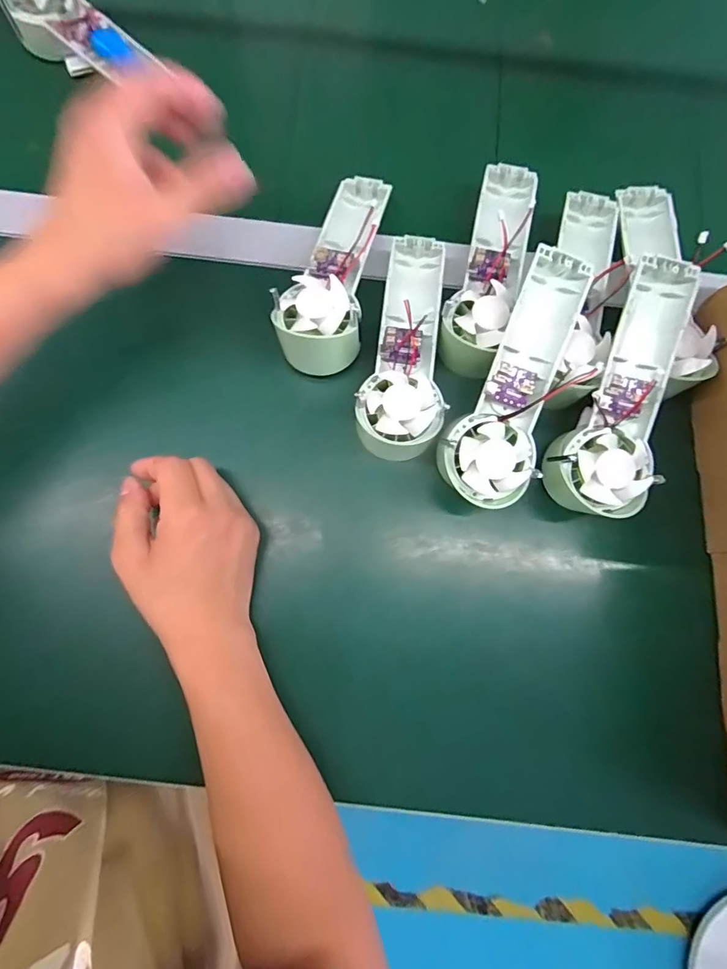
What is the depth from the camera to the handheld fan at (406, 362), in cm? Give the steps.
Edge pixels: (400, 237), (400, 461)
Actual size parallel to the image plane ≈ 16.9 cm
Apparent size = 461 - 237 = 224 px
Focal length ≈ 460 px
Depth = focal length * actual size / apparent size = 460 * 16.9 / 224 = 34.7 cm
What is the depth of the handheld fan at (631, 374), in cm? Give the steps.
Edge pixels: (696, 266), (578, 513)
Actual size parallel to the image plane ≈ 19.2 cm
Apparent size = sqrt((696 - 578)^2 + (513 - 266)^2) = 274 px
Depth = focal length * actual size / apparent size = 460 * 19.2 / 274 = 32.2 cm
